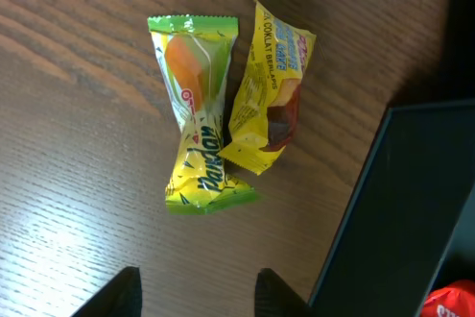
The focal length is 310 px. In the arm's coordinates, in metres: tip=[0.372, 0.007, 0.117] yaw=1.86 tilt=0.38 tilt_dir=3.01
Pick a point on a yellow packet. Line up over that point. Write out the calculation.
Yellow packet: pixel (265, 110)
Where the gripper would land: (169, 212)
Offset right in the image ≈ 0.059 m
Offset up in the image ≈ 0.062 m
Image right, in the arm's axes = (cos(yaw), sin(yaw)) = (cos(1.86), sin(1.86)) = (-0.285, 0.958)
Image up, in the arm's axes = (-sin(yaw), cos(yaw)) = (-0.958, -0.285)
Move = offset right × image right + offset up × image up = 0.059 × (-0.285, 0.958) + 0.062 × (-0.958, -0.285) = (-0.076, 0.039) m
Goal = tip + move = (0.372, 0.007) + (-0.076, 0.039) = (0.296, 0.046) m
Length of the move = √((-0.076)² + 0.039²) = 0.085 m
Lined up already (within 0.02 m)? 0.085 ≥ 0.02, so no
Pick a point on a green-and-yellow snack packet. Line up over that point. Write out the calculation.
Green-and-yellow snack packet: pixel (192, 38)
Where the gripper would land: (169, 212)
Offset right in the image ≈ 0.016 m
Offset up in the image ≈ 0.106 m
Image right, in the arm's axes = (cos(yaw), sin(yaw)) = (cos(1.86), sin(1.86)) = (-0.285, 0.958)
Image up, in the arm's axes = (-sin(yaw), cos(yaw)) = (-0.958, -0.285)
Move = offset right × image right + offset up × image up = 0.016 × (-0.285, 0.958) + 0.106 × (-0.958, -0.285) = (-0.106, -0.015) m
Goal = tip + move = (0.372, 0.007) + (-0.106, -0.015) = (0.266, -0.008) m
Length of the move = √((-0.106)² + (-0.015)²) = 0.107 m
Lined up already (within 0.02 m)? 0.107 ≥ 0.02, so no
